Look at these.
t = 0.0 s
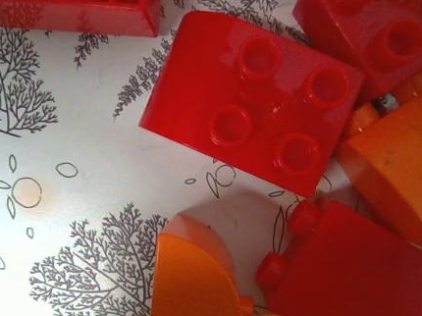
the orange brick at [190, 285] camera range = 7.6 cm
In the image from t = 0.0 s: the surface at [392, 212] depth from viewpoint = 8.8 cm
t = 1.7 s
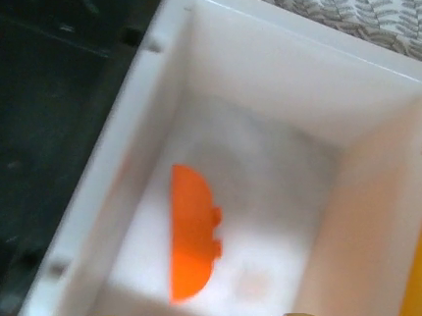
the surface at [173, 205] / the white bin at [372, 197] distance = 9.0 cm
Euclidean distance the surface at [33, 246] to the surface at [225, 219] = 10.8 cm
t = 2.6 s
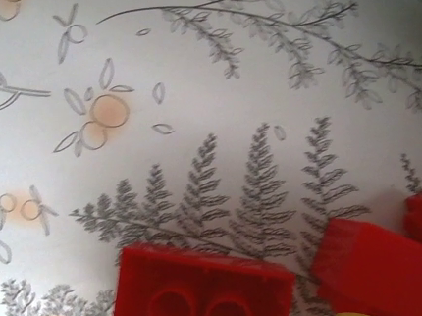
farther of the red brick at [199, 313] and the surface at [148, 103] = the surface at [148, 103]
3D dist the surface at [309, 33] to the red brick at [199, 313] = 9.7 cm
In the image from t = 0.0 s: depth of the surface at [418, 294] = 9.0 cm
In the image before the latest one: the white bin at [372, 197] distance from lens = 17.3 cm
